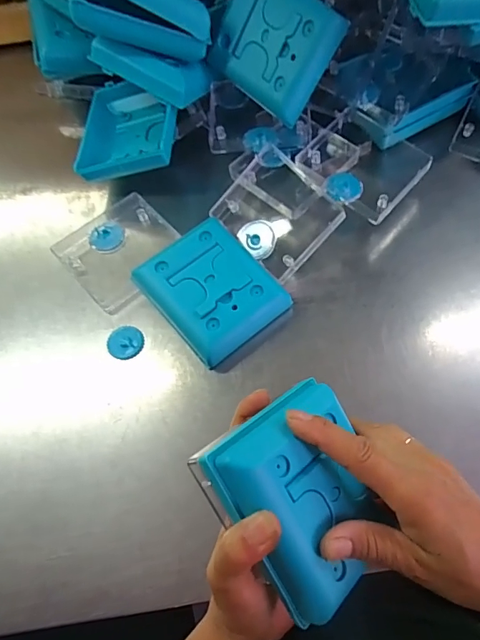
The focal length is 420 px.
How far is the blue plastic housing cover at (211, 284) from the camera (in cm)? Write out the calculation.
Opposite edges: (171, 244), (253, 338)
Actual size ≈ 10.7 cm
Size in pixels = √((253 - 171)² + (338 - 244)²) = 125 px
Depth = focal length · actual size / size in pixels = 420 · 10.7 / 125 = 36.0 cm
